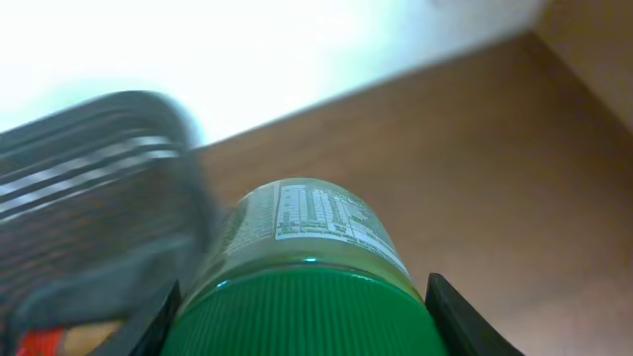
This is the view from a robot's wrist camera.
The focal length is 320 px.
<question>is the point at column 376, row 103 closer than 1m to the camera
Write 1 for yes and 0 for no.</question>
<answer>1</answer>
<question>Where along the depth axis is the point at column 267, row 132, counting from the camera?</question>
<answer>0.576m</answer>
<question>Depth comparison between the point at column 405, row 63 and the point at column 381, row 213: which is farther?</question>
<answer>The point at column 405, row 63</answer>
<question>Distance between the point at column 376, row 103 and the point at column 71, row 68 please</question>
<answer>0.445m</answer>
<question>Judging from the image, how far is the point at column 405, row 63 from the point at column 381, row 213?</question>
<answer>0.274m</answer>
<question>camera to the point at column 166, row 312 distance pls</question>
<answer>0.071m</answer>
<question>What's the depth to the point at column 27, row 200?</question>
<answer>0.322m</answer>
